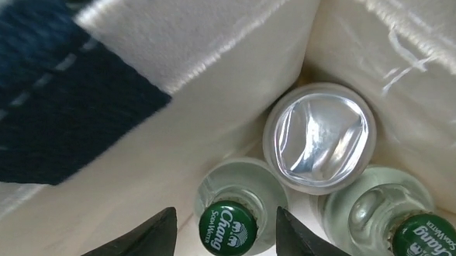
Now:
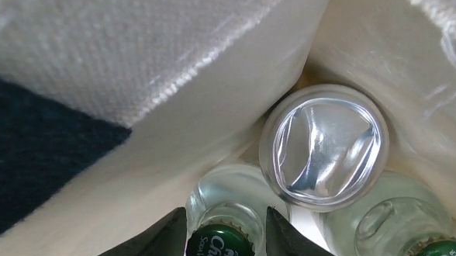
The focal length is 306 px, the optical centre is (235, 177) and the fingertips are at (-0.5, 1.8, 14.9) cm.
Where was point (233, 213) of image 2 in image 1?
[240, 194]
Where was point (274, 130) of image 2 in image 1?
[276, 121]
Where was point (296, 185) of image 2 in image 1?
[295, 169]
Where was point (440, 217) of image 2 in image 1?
[424, 201]
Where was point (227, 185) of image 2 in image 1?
[234, 173]
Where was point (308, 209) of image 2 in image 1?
[305, 191]
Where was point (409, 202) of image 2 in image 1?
[396, 188]
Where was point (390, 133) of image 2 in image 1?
[377, 125]
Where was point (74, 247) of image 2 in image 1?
[93, 230]
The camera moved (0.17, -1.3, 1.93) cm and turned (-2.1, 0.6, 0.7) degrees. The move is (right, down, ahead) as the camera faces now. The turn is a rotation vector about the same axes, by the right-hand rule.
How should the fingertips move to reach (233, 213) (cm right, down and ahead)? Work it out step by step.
Same point in image 1: (240, 194)
Lens distortion: small
Corrected for the turn = (240, 194) rotated by (2.1, -0.6, -0.7) degrees = (237, 183)
Disparity in y = 183 - 213 = -30 px
Pixels from centre = 183 - 177 = 6 px
Depth = (focal length · move down - pixels from centre · move ahead) / disparity = (306 · (-1.3) - 6 · 1.93) / (-30) = (-397.8 - 11.58) / (-30) = -409.38 / (-30) = 13.6 cm
Right of the camera = (x - centre x) · depth / focal length = (233 - 235) · 13.6 / 306 = -0.1 cm
Down from the camera = (y - centre y) · depth / focal length = (213 - 177) · 13.6 / 306 = 1.6 cm
From the fingertips = (right, down, depth) - fingertips = (-0.1, 1.6, 13.6) - (-0.5, 1.8, 14.9) = (0.4, -0.2, -1.3) cm
Would the fingertips close on that exact spot? maybe
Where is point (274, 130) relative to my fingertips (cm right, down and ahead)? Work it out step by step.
Same point in image 1: (276, 121)
Lens distortion: small
Corrected for the turn = (276, 121) rotated by (2.1, -0.6, -0.7) degrees = (272, 109)
Disparity in y = 109 - 130 = -21 px
Pixels from centre = 109 - 177 = -68 px
Depth = (focal length · move down - pixels from centre · move ahead) / disparity = (306 · (-1.3) - (-68) · 1.93) / (-21) = (-397.8 - (-131.24)) / (-21) = -266.56 / (-21) = 12.7 cm
Right of the camera = (x - centre x) · depth / focal length = (274 - 235) · 12.7 / 306 = 1.6 cm
Down from the camera = (y - centre y) · depth / focal length = (130 - 177) · 12.7 / 306 = -2.0 cm
From the fingertips = (right, down, depth) - fingertips = (1.6, -2.0, 12.7) - (-0.5, 1.8, 14.9) = (2.1, -3.8, -2.2) cm
Would the fingertips close on that exact spot? no
